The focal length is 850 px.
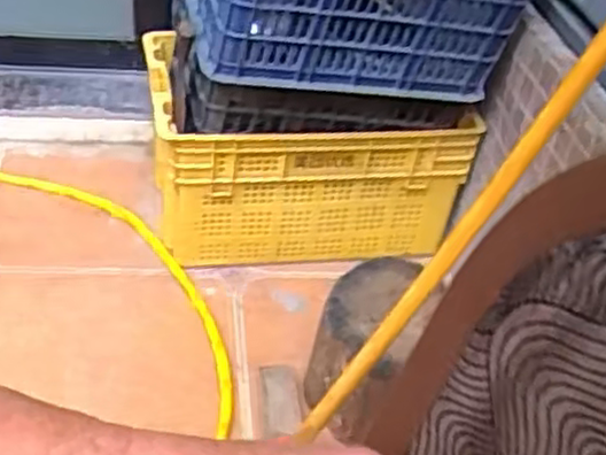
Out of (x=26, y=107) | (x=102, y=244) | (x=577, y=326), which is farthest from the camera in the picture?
(x=26, y=107)

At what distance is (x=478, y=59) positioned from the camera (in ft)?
4.323

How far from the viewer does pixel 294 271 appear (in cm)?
159.2

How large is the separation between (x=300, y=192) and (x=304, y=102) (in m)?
0.189

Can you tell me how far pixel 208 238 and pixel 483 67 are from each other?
0.563 meters

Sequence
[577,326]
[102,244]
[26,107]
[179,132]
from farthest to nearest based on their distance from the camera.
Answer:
[26,107] > [102,244] > [179,132] > [577,326]

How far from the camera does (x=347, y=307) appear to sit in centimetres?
124.5

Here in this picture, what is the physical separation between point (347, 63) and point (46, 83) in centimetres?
96.7

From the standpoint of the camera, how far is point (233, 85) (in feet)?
4.325

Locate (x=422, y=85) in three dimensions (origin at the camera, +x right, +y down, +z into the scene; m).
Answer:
(0.189, -0.224, 1.348)

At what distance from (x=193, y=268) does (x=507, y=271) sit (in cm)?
125.1

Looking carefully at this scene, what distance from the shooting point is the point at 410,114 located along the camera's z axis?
1.409m

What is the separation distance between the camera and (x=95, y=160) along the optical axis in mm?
1841

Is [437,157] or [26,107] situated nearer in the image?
[437,157]

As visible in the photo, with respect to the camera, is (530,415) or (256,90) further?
(256,90)

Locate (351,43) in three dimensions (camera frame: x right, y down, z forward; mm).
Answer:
(72, -276, 1266)

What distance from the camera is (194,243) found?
1542 millimetres

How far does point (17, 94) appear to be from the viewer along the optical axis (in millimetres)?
1981

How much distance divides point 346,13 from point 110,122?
2.675 ft

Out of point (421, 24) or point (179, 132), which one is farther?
point (179, 132)

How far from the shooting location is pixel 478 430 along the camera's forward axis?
33.8 centimetres

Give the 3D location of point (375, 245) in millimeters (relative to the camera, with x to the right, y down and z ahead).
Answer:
(134, 33, 1574)

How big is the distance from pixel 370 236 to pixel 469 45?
415mm
